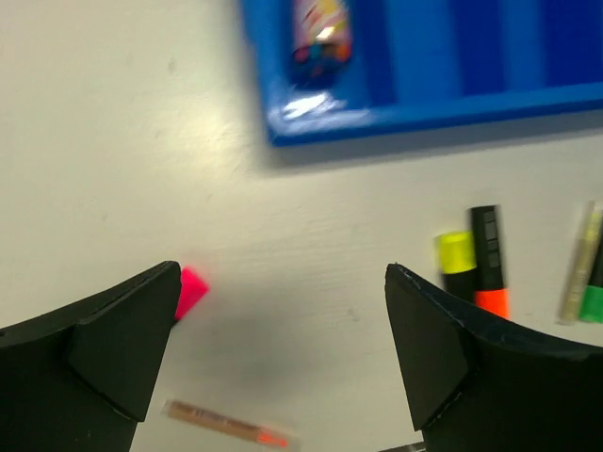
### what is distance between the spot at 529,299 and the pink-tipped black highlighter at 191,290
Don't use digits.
thirty centimetres

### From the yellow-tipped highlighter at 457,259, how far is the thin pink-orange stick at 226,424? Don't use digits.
twenty-three centimetres

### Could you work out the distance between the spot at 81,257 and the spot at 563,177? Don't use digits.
forty-two centimetres

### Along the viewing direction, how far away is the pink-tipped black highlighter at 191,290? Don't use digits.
twenty-eight centimetres

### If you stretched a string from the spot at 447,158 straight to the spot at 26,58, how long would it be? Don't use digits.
thirty-three centimetres

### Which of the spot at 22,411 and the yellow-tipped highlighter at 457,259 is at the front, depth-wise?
the spot at 22,411

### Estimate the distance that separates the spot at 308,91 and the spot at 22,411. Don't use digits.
twenty-seven centimetres

